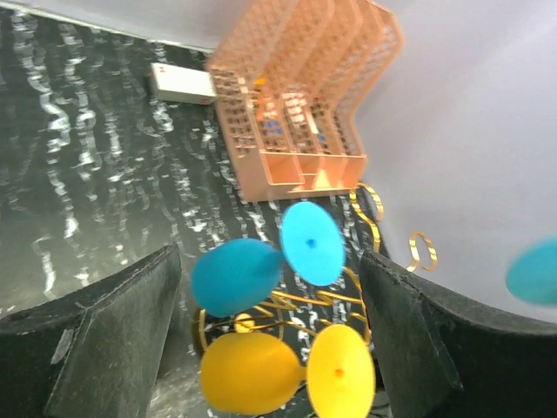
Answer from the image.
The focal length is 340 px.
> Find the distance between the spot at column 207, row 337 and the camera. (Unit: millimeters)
Around 512 millimetres.
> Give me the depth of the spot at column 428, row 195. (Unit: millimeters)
About 843 millimetres from the camera.
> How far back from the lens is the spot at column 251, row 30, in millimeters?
The spot at column 251, row 30 sits about 604 millimetres away.
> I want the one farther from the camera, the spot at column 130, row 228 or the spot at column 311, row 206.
The spot at column 130, row 228.
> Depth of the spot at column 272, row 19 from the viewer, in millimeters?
564 millimetres from the camera.
